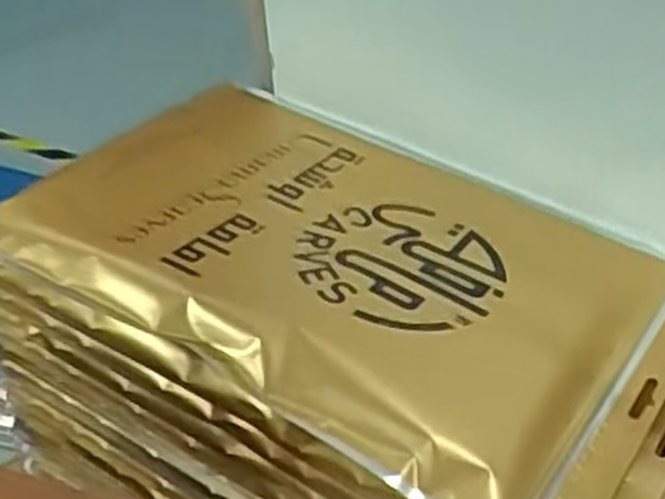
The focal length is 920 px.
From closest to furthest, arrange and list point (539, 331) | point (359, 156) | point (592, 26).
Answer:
point (592, 26) → point (539, 331) → point (359, 156)

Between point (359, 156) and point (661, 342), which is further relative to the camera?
point (359, 156)

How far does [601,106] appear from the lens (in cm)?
50.4

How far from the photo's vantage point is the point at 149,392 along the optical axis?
0.456 m

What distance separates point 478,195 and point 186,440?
0.708 ft

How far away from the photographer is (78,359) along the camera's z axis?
0.483 metres

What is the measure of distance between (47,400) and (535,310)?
0.276 meters

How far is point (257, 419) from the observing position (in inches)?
16.63

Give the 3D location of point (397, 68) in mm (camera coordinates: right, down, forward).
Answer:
(50, -139, 709)

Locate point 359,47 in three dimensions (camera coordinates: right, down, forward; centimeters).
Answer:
(2.0, -14.8, 67.8)

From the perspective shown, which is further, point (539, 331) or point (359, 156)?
point (359, 156)

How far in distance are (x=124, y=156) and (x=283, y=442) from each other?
0.721 ft

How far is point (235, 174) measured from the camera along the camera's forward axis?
1.737 feet

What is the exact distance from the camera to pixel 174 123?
1.849 feet

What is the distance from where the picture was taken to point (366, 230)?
510 millimetres

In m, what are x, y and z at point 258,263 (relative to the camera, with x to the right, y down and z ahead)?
(-0.038, 0.007, 0.474)

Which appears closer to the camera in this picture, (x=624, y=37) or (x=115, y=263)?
(x=624, y=37)

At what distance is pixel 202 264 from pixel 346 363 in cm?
9.4

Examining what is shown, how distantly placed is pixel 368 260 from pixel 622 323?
0.134 metres

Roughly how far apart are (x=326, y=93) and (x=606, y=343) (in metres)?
0.475

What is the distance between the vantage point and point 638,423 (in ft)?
1.391

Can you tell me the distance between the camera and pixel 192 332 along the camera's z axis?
0.434 m

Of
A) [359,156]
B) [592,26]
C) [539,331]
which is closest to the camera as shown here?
[592,26]
